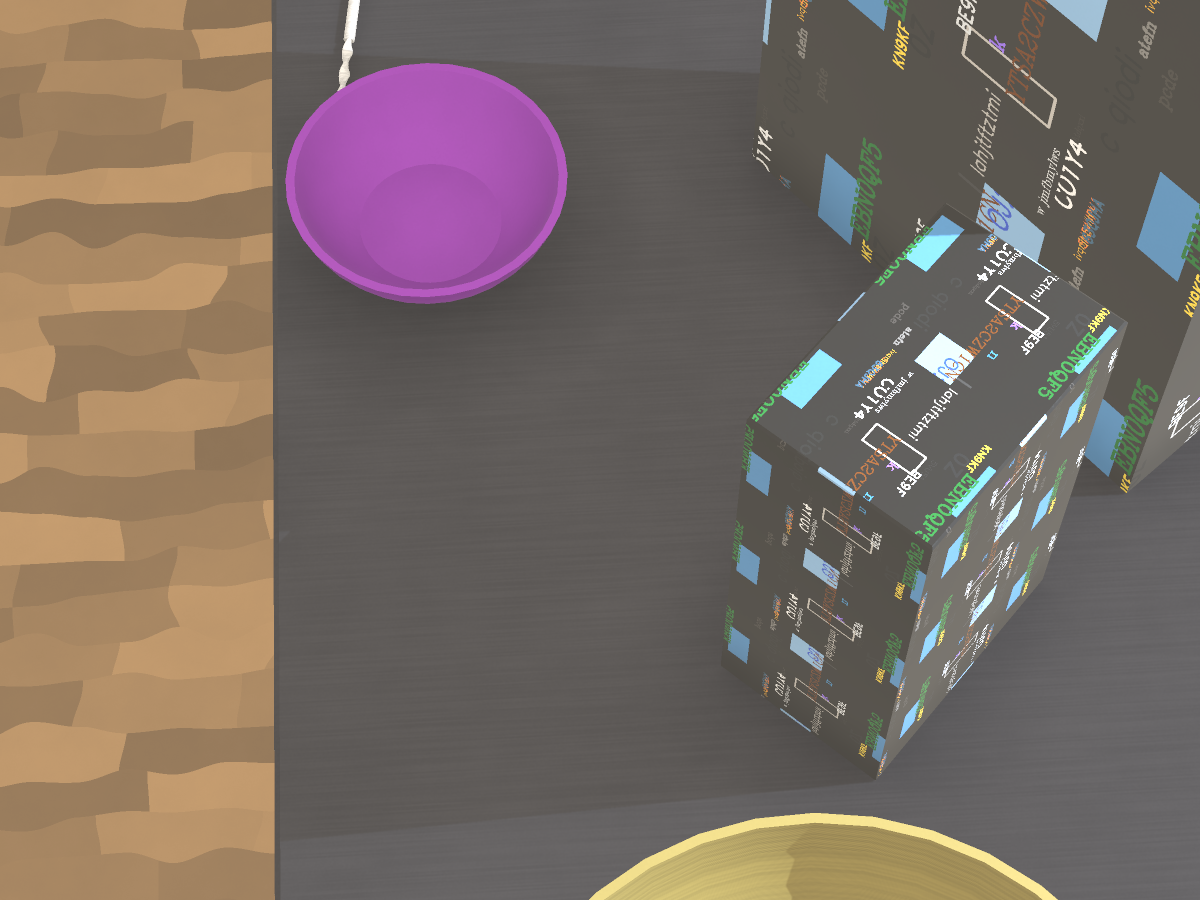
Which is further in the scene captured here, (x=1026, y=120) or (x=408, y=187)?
(x=408, y=187)

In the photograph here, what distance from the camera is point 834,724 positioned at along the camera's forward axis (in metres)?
0.857

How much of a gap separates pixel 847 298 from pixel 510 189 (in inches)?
4.91

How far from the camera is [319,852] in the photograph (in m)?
0.856

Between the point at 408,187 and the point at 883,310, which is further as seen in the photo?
the point at 408,187

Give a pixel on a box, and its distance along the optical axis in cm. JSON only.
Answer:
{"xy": [911, 485], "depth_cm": 73.4}

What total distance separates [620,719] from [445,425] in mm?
123

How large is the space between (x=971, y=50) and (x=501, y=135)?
20.5 centimetres

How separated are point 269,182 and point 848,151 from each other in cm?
100.4

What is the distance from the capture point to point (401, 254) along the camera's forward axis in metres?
0.958

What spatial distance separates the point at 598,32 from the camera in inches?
39.75

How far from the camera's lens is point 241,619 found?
171.7cm

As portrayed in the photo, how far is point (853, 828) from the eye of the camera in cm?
78.4

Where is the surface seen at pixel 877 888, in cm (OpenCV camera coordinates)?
(8.1, 12.9, 80.4)

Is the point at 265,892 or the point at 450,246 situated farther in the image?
the point at 265,892

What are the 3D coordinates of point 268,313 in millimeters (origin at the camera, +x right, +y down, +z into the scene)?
(-221, -91, 1825)

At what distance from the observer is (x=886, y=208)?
3.041ft

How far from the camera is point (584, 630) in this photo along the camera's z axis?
89.3cm
